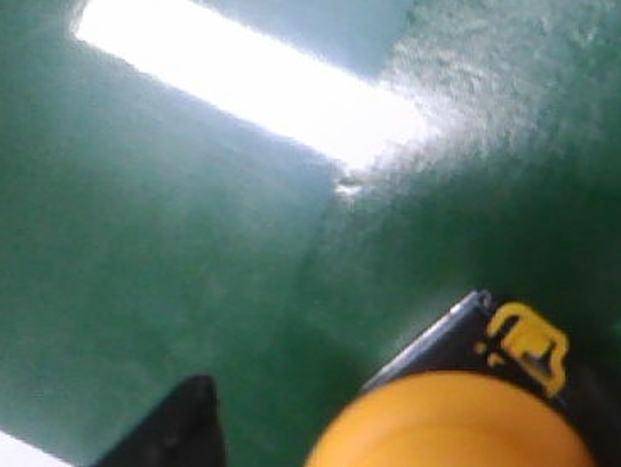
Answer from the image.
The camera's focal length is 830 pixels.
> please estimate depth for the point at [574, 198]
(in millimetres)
around 163 millimetres
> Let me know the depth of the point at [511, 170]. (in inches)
around 6.5 inches
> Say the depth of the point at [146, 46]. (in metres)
around 0.177 metres
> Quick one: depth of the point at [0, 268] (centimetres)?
around 18.6 centimetres
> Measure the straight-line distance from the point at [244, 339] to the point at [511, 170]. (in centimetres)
around 6.6 centimetres
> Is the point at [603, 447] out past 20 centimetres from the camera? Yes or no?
no
